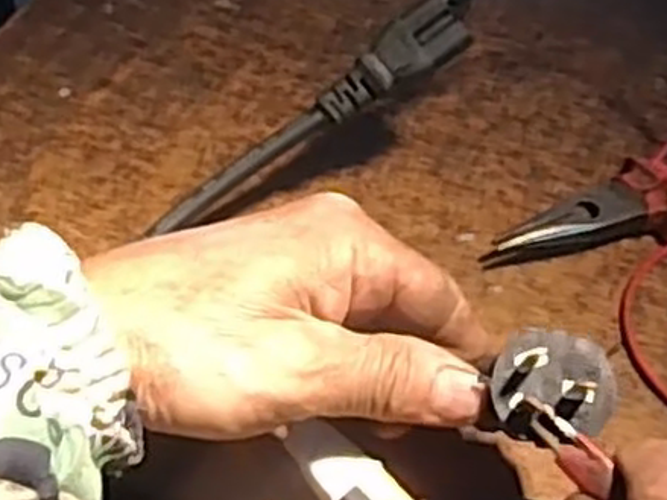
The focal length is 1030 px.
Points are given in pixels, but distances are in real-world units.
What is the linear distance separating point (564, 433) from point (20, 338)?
5.70 inches

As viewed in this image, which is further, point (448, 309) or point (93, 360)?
point (448, 309)

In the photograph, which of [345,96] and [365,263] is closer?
[365,263]

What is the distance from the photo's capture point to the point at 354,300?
298 mm

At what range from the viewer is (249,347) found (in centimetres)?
27.4

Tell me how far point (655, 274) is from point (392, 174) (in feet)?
0.364

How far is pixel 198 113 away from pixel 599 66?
18.2cm

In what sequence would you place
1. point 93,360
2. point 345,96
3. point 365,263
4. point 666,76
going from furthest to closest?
point 666,76
point 345,96
point 365,263
point 93,360

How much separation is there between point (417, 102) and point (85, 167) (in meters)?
0.140

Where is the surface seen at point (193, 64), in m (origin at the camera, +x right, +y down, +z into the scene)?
(-0.060, -0.080, 0.446)

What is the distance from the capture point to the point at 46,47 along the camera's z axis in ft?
1.460

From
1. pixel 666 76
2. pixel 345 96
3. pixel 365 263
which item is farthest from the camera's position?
pixel 666 76

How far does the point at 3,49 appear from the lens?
442 millimetres

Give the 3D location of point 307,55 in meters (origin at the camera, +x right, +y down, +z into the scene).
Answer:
(-0.011, -0.085, 0.452)

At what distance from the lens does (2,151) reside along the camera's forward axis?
411mm

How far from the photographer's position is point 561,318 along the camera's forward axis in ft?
1.250

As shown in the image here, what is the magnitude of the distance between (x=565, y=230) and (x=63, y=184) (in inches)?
7.65

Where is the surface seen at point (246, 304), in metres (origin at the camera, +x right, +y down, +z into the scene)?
(-0.023, 0.015, 0.278)

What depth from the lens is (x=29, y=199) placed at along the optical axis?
0.397 m

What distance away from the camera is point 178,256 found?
0.285m

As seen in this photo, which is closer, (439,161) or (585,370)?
(585,370)

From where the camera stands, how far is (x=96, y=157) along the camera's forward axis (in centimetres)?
41.2

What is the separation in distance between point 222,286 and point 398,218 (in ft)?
0.450
